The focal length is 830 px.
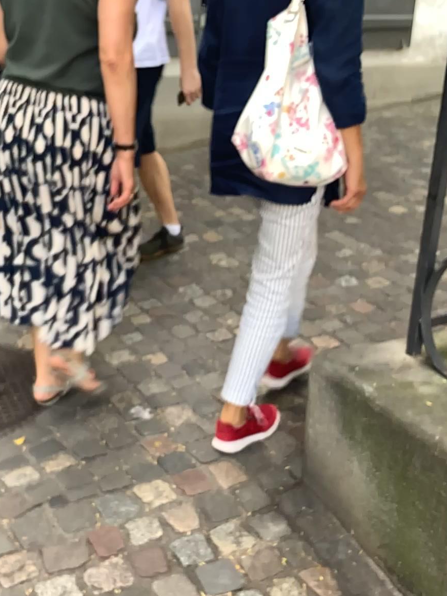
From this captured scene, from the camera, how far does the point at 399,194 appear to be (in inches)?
181

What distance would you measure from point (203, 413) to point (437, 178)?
1027 millimetres

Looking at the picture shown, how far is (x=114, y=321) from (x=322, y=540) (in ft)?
4.62

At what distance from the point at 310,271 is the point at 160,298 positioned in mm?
712

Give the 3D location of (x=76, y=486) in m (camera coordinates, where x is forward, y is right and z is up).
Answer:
(2.24, -0.41, -0.52)

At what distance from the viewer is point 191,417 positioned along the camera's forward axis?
2.57 meters

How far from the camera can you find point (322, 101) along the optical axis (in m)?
1.95

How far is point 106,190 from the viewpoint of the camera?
7.71 feet

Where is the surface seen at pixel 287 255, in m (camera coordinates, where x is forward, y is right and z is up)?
(2.21, 0.17, 0.11)

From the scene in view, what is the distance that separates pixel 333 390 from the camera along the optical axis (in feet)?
6.91

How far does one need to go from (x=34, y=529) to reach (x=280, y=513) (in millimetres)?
643

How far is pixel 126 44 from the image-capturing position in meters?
2.47

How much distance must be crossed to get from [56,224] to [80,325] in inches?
12.5

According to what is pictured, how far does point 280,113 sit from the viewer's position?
187cm

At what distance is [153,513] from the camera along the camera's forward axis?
215 cm

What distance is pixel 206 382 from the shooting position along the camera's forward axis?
277 centimetres

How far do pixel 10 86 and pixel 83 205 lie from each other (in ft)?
1.20

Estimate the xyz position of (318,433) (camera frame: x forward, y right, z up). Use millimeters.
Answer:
(2182, 251, -357)
